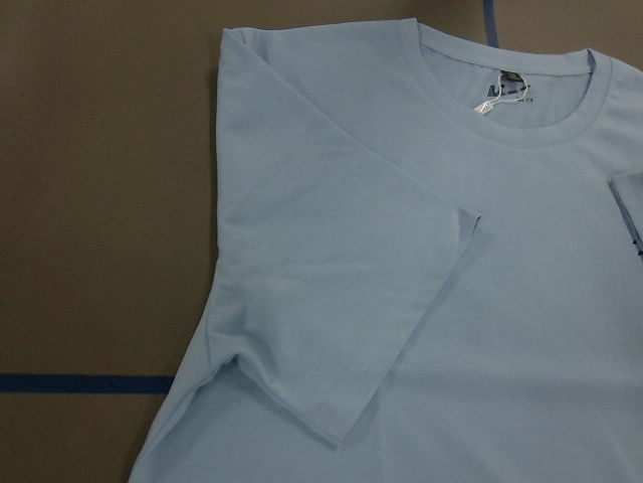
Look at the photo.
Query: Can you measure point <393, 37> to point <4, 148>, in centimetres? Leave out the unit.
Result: 29.4
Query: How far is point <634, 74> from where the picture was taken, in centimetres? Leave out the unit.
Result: 41.5
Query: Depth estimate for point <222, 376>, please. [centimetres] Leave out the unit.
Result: 26.6
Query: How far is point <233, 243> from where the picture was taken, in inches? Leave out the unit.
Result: 11.6
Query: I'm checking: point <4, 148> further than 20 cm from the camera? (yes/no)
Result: Yes.
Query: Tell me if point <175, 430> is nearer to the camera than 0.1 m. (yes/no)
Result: No.
